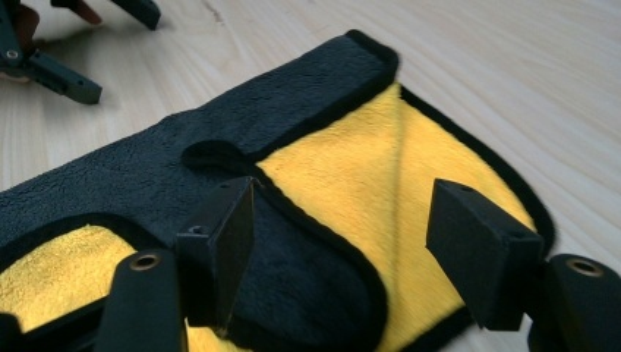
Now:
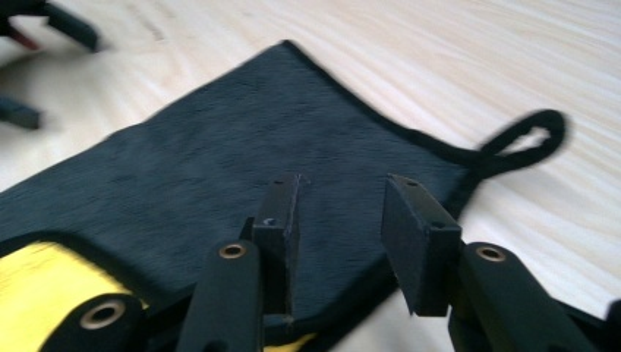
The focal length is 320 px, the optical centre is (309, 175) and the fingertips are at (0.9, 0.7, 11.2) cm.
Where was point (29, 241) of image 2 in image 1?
[85, 222]
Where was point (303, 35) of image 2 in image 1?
[370, 28]
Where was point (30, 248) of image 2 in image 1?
[82, 231]
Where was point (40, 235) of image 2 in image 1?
[95, 216]
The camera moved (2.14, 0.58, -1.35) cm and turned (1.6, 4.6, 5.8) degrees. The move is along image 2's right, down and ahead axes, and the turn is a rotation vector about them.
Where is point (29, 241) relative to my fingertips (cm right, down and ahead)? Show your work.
In image 1: (85, 222)
Lens distortion: small
Without the rotation = (85, 222) rotated by (-1.6, -4.6, -5.8) degrees = (50, 260)
Disparity in x = 50 - 29 = 21 px
Pixels from centre = 50 - 309 = -259 px
Depth = (focal length · move right - pixels from centre · move ahead) / disparity = (320 · 2.14 - (-259) · (-1.35)) / 21 = (684.8 - 349.65) / 21 = 335.15 / 21 = 16.0 cm
Right of the camera ≈ -14.2 cm
Down from the camera ≈ 3.3 cm
From the fingertips = (right, down, depth) - fingertips = (-14.2, 3.3, 16.0) - (0.9, 0.7, 11.2) = (-15.1, 2.6, 4.8) cm
Would the fingertips close on that exact spot? no
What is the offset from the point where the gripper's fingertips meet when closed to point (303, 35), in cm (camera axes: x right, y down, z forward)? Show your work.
In image 1: (370, 28)
Lens distortion: small
Without the rotation = (370, 28) rotated by (-1.6, -4.6, -5.8) degrees = (329, 36)
Disparity in x = 329 - 303 = 26 px
Pixels from centre = 329 - 309 = 20 px
Depth = (focal length · move right - pixels from centre · move ahead) / disparity = (320 · 2.14 - 20 · (-1.35)) / 26 = (684.8 - (-27)) / 26 = 711.8 / 26 = 27.4 cm
Right of the camera = (x - centre x) · depth / focal length = (303 - 309) · 27.4 / 320 = -0.5 cm
Down from the camera = (y - centre y) · depth / focal length = (35 - 175) · 27.4 / 320 = -12.0 cm
From the fingertips = (right, down, depth) - fingertips = (-0.5, -12.0, 27.4) - (0.9, 0.7, 11.2) = (-1.4, -12.7, 16.2) cm
Would the fingertips close on that exact spot? no
